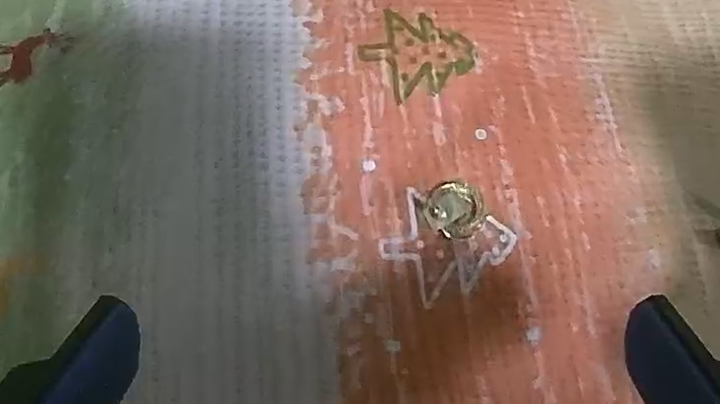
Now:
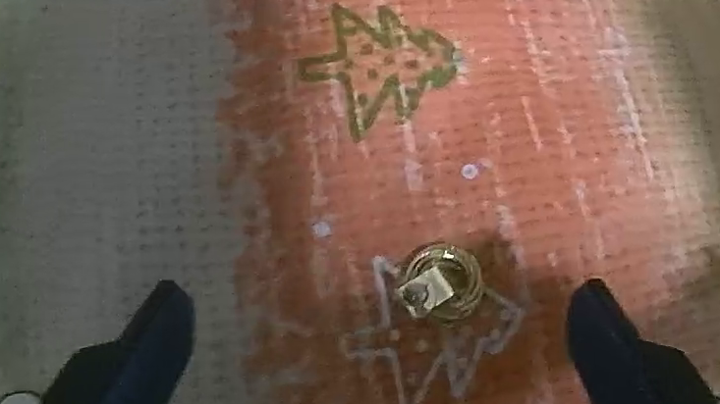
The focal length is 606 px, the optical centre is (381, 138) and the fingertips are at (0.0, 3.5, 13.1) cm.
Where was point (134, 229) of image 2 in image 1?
[228, 152]
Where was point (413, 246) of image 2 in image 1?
[436, 182]
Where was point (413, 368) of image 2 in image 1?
[432, 269]
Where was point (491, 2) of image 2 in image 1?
[502, 17]
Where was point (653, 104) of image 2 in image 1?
[623, 100]
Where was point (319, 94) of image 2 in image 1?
[372, 70]
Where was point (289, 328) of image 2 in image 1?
[341, 232]
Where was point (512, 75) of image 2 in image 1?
[515, 69]
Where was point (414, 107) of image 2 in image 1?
[441, 85]
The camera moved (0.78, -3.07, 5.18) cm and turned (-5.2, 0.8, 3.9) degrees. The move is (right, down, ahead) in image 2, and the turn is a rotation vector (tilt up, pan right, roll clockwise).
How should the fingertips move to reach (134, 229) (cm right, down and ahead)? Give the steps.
In image 1: (228, 152)
Lens distortion: large, but it has little effect on this depth
With the camera's turn undone = (228, 152) rotated by (5.2, -0.8, -3.9) degrees = (218, 108)
Disparity in y = 108 − 229 = -121 px
Pixels from centre = 108 − 138 = -30 px
Depth = (focal length × move down − pixels from centre × move ahead) ÷ disparity = (606 × (-3.07) − (-30) × 5.18) ÷ (-121) = (-1860.42 − (-155.4)) ÷ (-121) = -1705.02 ÷ (-121) = 14.1 cm
Right of the camera ≈ -6.1 cm
Down from the camera ≈ 2.3 cm
Offset = (right, down, depth) − fingertips = (-6.1, 2.3, 14.1) − (0.0, 3.5, 13.1) = (-6.1, -1.2, 1.0) cm
Between the fingers? no
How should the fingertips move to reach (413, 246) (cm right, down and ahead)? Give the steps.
In image 1: (436, 182)
Lens distortion: small
With the camera's turn undone = (436, 182) rotated by (5.2, -0.8, -3.9) degrees = (428, 123)
Disparity in y = 123 − 246 = -123 px
Pixels from centre = 123 − 138 = -15 px
Depth = (focal length × move down − pixels from centre × move ahead) ÷ disparity = (606 × (-3.07) − (-15) × 5.18) ÷ (-123) = (-1860.42 − (-77.7)) ÷ (-123) = -1782.72 ÷ (-123) = 14.5 cm
Right of the camera = (x − centre x) × depth ÷ focal length = (413 − 381) × 14.5 ÷ 606 = 0.8 cm
Down from the camera = (y − centre y) × depth ÷ focal length = (246 − 138) × 14.5 ÷ 606 = 2.6 cm
Offset = (right, down, depth) − fingertips = (0.8, 2.6, 14.5) − (0.0, 3.5, 13.1) = (0.8, -0.9, 1.4) cm
Between the fingers? no
